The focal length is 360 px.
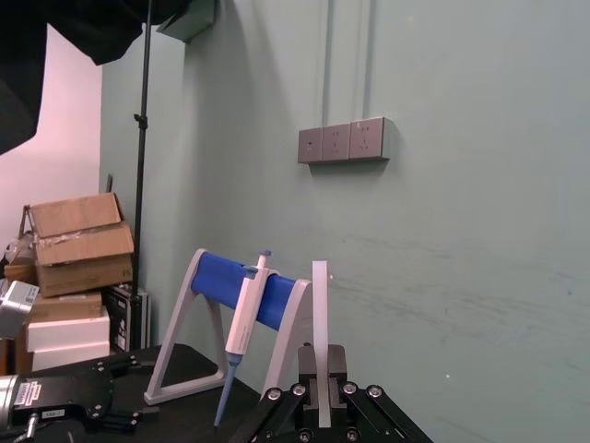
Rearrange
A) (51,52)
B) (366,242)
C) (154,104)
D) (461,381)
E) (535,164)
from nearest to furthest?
1. (535,164)
2. (461,381)
3. (366,242)
4. (154,104)
5. (51,52)

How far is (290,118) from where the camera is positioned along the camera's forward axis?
1026 millimetres

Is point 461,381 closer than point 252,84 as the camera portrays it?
Yes

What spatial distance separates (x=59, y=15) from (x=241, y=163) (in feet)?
2.161

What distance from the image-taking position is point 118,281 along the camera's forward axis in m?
1.790

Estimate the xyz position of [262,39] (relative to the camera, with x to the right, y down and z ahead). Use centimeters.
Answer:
(-11.3, -58.5, 112.3)

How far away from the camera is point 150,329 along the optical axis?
174.4 centimetres

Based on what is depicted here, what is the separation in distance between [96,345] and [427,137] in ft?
5.333

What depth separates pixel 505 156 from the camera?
0.629 meters

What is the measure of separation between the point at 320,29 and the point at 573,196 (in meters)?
0.712

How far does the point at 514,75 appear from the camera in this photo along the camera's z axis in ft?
2.034

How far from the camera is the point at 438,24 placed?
0.717 metres

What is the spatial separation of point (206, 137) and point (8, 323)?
1106 millimetres

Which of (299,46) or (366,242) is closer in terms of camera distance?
(366,242)

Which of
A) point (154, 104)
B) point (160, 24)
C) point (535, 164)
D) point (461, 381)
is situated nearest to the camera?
point (535, 164)

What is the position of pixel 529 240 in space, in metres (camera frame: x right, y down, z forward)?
(0.386, 0.022, 0.603)

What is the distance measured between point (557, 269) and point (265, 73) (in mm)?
914

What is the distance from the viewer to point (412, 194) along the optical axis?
2.480ft

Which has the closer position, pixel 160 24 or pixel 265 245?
pixel 265 245

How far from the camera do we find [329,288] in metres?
0.920

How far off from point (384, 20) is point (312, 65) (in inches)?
8.78

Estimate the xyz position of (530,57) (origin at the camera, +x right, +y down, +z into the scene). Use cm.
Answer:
(39.0, -28.5, 60.4)

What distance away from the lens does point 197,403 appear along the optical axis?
64.4 centimetres
